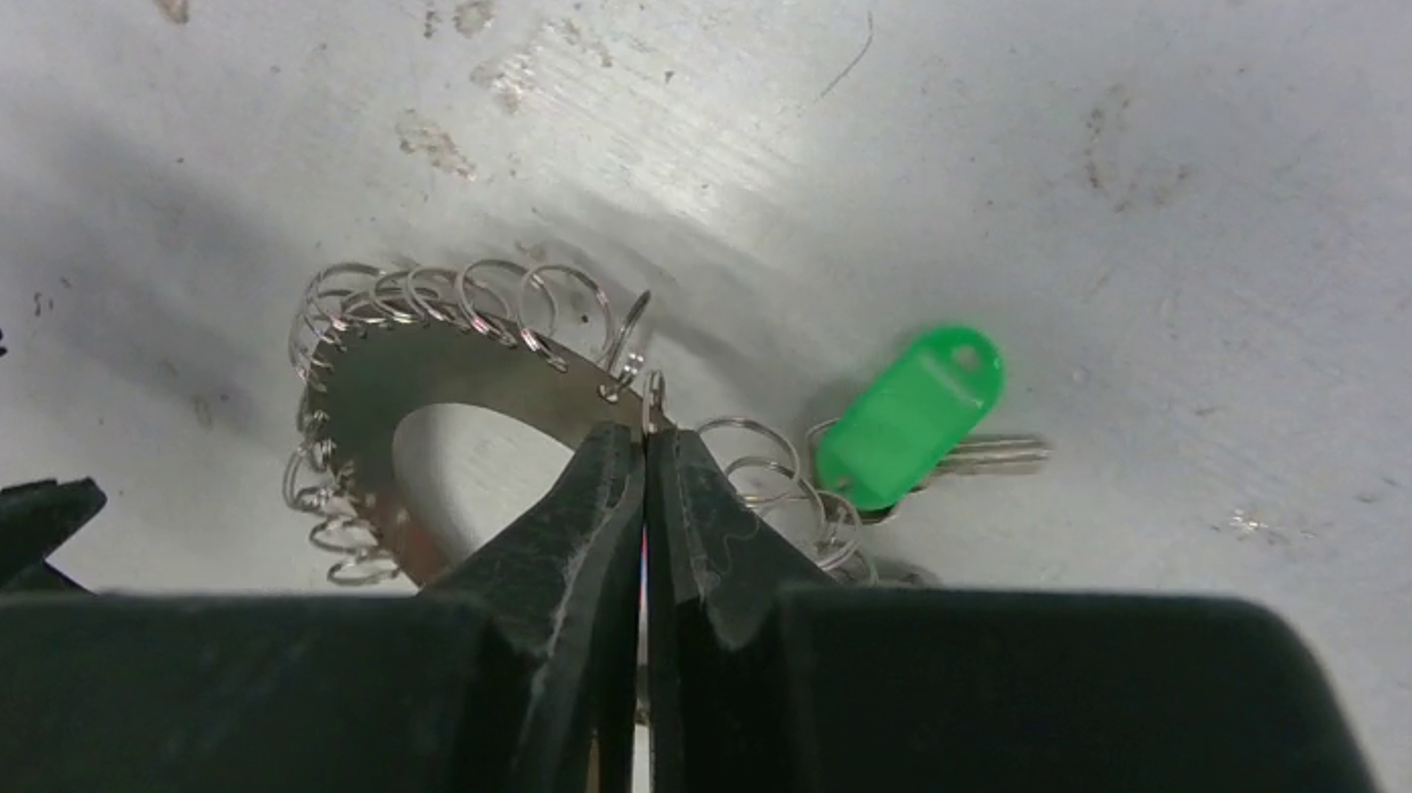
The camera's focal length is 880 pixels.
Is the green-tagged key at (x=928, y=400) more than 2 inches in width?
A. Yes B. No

B

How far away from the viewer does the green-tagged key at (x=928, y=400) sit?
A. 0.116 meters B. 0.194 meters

B

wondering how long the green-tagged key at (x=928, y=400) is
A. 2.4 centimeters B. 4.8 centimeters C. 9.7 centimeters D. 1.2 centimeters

B

